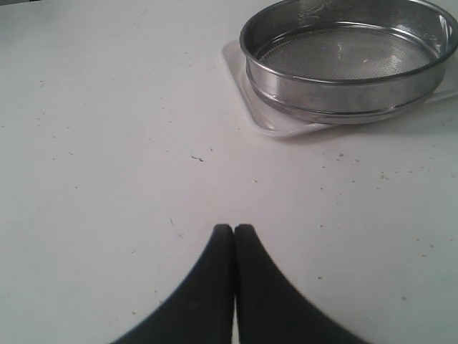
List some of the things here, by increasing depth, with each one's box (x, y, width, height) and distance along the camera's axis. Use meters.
white plastic tray: [223, 41, 235, 97], 0.356 m
round metal sieve: [240, 0, 218, 124], 0.403 m

